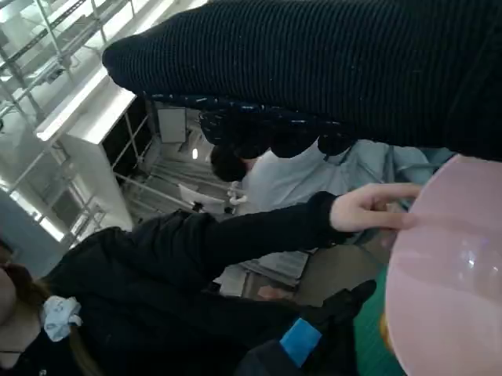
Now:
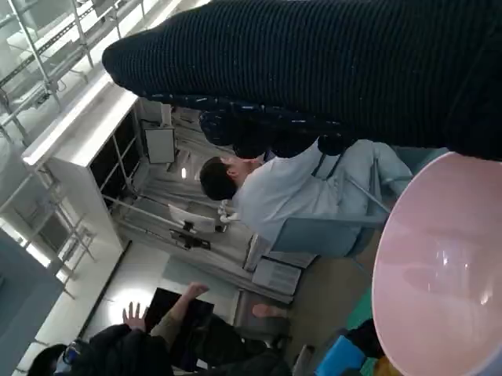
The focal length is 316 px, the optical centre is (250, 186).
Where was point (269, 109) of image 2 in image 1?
on the gripper
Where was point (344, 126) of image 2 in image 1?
on the gripper
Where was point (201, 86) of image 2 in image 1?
on the gripper
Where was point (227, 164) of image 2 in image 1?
hidden
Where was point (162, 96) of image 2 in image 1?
on the gripper
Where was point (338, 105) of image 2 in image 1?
on the gripper
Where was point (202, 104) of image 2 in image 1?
on the gripper
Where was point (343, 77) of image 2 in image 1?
on the gripper
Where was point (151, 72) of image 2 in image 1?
on the gripper
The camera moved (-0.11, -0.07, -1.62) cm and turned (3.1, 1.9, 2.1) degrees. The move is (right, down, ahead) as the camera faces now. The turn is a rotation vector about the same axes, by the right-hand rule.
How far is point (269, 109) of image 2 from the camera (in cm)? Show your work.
Match in image 1: it moves with the camera, so can't triangulate
Depth by eye ≈ 7.8 cm
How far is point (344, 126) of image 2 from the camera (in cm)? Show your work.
Match in image 1: it moves with the camera, so can't triangulate
Depth by eye ≈ 7.5 cm
